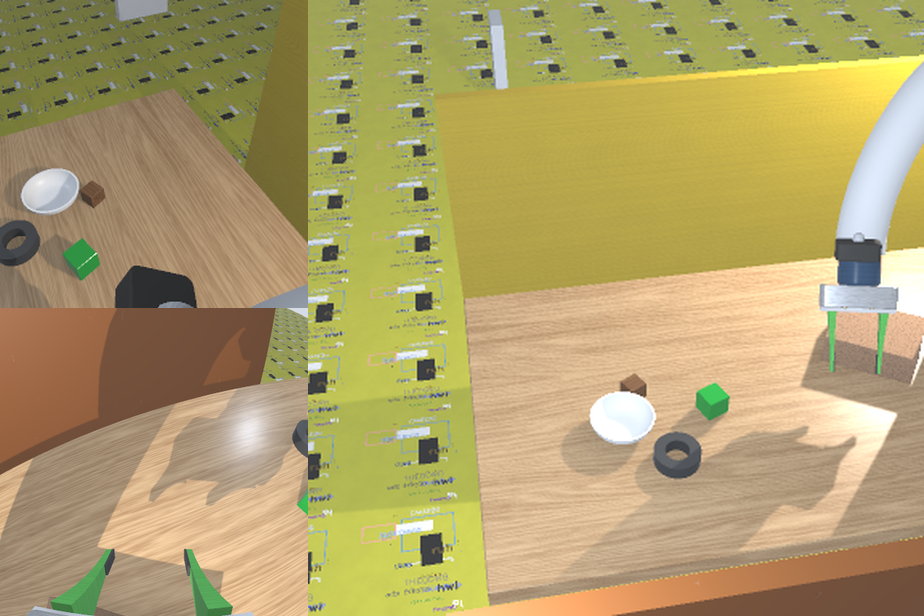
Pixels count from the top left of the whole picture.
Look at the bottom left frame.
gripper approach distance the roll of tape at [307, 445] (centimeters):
9.0
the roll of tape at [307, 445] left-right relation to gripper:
right
